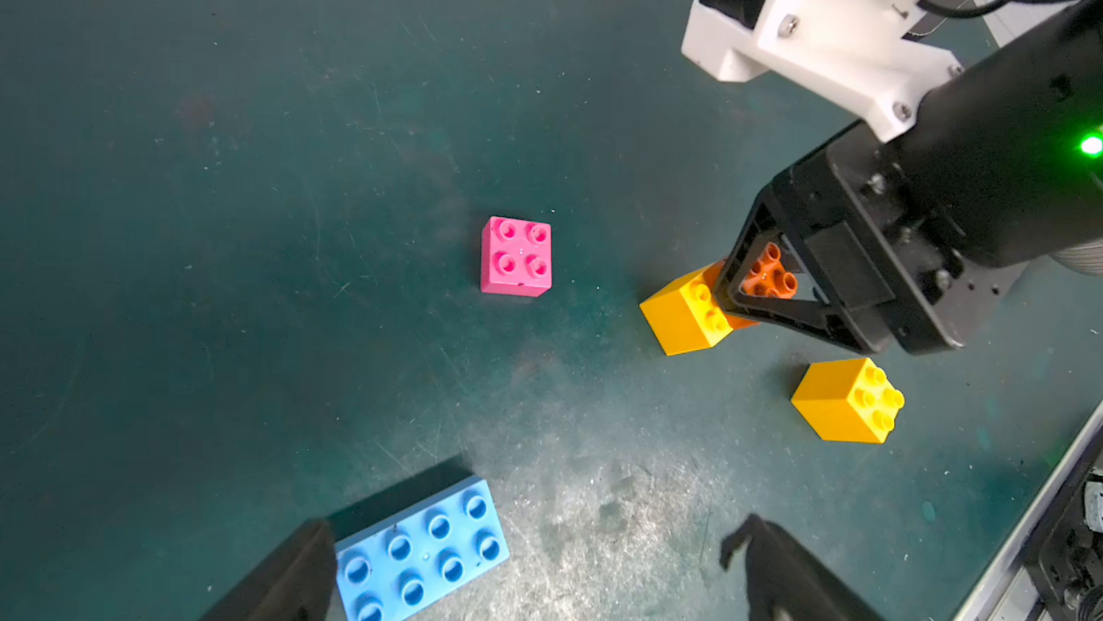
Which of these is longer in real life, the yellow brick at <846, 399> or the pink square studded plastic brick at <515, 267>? the yellow brick
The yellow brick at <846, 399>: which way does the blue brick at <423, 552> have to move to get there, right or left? right
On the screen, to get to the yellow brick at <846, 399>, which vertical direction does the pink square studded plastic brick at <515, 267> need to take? down
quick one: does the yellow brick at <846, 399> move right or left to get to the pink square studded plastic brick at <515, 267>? left
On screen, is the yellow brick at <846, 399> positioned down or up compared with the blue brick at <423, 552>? up
